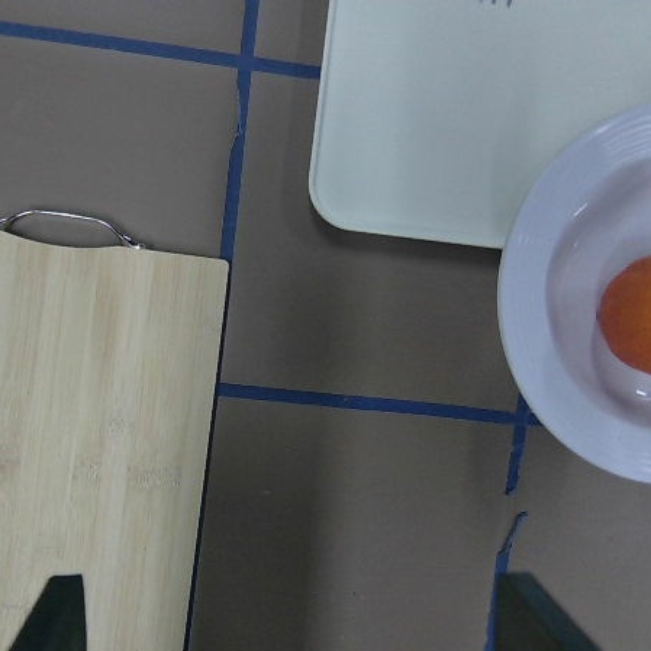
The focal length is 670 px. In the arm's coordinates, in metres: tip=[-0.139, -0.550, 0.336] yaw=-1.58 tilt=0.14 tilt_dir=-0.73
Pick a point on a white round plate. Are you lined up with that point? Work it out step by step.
White round plate: pixel (609, 203)
Spot straight below the gripper: (210, 426)
Error right in the image ~ 0.236 m
Error up in the image ~ 0.138 m
Image right, in the arm's axes = (cos(yaw), sin(yaw)) = (cos(-1.58), sin(-1.58)) = (-0.009, -1.000)
Image up, in the arm's axes = (-sin(yaw), cos(yaw)) = (1.000, -0.009)
Move = error right * image right + error up * image up = 0.236 * (-0.009, -1.000) + 0.138 * (1.000, -0.009) = (0.136, -0.237) m
New position = tip + move = (-0.139, -0.550) + (0.136, -0.237) = (-0.003, -0.787) m
Distance to move = sqrt(0.136**2 + (-0.237)**2) = 0.273 m
Lined up (within 0.02 m)? 0.273 >= 0.02, so no
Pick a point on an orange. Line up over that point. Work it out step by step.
Orange: pixel (644, 311)
Spot straight below the gripper: (210, 426)
Error right in the image ~ 0.240 m
Error up in the image ~ 0.073 m
Image right, in the arm's axes = (cos(yaw), sin(yaw)) = (cos(-1.58), sin(-1.58)) = (-0.009, -1.000)
Image up, in the arm's axes = (-sin(yaw), cos(yaw)) = (1.000, -0.009)
Move = error right * image right + error up * image up = 0.240 * (-0.009, -1.000) + 0.073 * (1.000, -0.009) = (0.071, -0.241) m
New position = tip + move = (-0.139, -0.550) + (0.071, -0.241) = (-0.068, -0.791) m
Distance to move = sqrt(0.071**2 + (-0.241)**2) = 0.251 m
Lined up already (within 0.02 m)? 0.251 >= 0.02, so no
